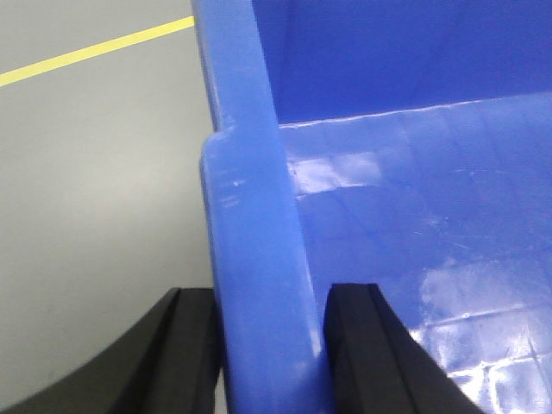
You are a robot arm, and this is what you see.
I'd like to know the distance between the blue bin at (414, 216) and the surface at (232, 239). [meters] Answer: 0.229 m
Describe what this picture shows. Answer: Two dark gripper fingers are at the rim of a smooth blue container, with a grey floor and a yellow line beside it.
What's the depth to the surface at (241, 336) in meters? Answer: 0.085 m
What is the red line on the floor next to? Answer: The floor line is yellow, not red; it's near the blue object.
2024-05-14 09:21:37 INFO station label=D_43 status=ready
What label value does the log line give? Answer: The label is D_43.
So how far away from us is the blue bin at (414, 216) in this picture in meters? Answer: 0.291 m
camera to the surface at (227, 29) longer than camera to the surface at (66, 377)? (Y/N) Answer: Y
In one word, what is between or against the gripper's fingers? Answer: Bin
